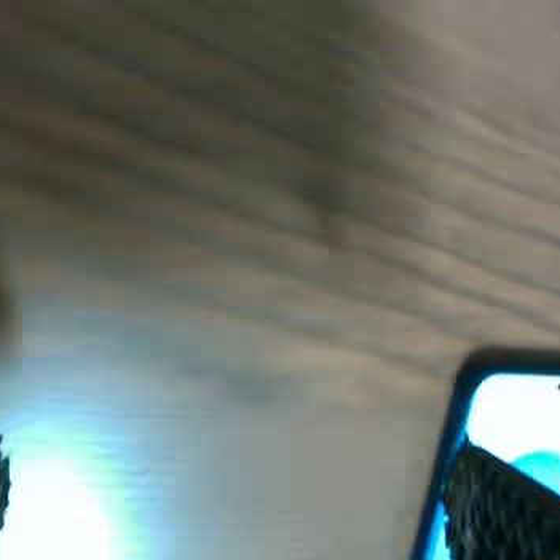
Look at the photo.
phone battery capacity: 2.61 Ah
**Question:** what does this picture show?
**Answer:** A blurry wrist-cam view of a wood-grain surface with a lit phone at the lower right, a bright glare at the lower left and dark textured gripper tips at the edges.

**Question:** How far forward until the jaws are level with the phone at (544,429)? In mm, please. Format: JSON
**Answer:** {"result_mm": 60}

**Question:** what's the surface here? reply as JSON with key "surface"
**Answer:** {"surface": "brownish-grey wood grain"}

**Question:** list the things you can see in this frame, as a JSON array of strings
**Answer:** ["phone with lit screen", "dark textured gripper fingertips", "wood-grain surface", "bright glare"]

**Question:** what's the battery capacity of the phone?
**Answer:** 2.61 Ah

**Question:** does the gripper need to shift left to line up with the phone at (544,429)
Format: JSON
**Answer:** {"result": false}

